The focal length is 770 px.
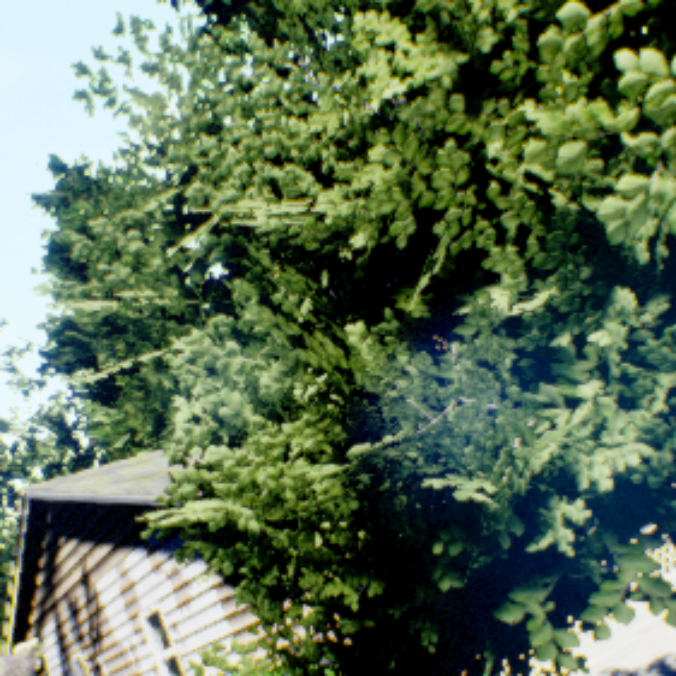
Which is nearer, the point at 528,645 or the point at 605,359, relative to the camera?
the point at 605,359

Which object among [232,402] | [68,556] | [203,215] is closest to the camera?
[232,402]

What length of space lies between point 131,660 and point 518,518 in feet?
40.1

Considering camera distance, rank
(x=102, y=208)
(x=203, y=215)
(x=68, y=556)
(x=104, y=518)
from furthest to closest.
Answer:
(x=102, y=208) > (x=68, y=556) > (x=104, y=518) > (x=203, y=215)

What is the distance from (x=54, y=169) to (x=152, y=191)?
2553cm

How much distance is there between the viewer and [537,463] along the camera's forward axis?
10.6 feet

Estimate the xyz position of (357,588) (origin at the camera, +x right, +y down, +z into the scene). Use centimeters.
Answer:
(11, 154, 459)

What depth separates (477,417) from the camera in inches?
121

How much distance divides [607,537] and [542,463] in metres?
0.41

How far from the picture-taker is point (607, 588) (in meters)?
3.18

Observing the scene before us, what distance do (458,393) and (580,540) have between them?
3.57ft

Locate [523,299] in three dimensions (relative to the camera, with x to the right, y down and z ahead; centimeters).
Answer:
(82, -16, 347)

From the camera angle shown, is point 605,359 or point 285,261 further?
point 285,261

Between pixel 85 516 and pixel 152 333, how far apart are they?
9.41 meters

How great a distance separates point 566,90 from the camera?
2719 mm

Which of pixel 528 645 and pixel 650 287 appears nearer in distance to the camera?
pixel 650 287

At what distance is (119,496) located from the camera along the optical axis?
437 inches

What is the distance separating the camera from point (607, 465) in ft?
10.0

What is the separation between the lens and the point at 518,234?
11.8 ft

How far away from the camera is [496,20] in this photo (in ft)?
11.4

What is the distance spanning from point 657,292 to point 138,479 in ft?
32.3

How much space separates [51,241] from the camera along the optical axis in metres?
26.2

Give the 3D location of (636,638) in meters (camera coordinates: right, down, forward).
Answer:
(4.69, 4.78, 11.95)
